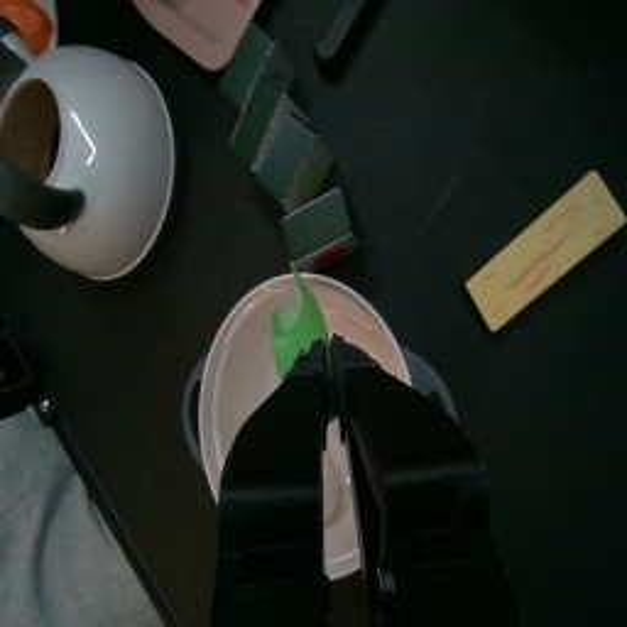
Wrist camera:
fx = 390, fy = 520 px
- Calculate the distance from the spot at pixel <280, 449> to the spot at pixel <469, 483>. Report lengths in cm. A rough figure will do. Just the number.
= 4
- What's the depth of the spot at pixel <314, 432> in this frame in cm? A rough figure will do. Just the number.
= 8
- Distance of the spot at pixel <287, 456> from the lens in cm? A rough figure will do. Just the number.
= 8
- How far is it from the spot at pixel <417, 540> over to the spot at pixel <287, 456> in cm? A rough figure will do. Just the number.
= 3
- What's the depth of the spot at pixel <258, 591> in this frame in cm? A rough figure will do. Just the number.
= 7
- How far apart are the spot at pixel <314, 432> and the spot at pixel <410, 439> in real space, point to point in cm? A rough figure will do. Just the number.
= 2
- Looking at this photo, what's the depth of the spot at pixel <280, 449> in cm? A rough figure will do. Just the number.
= 8
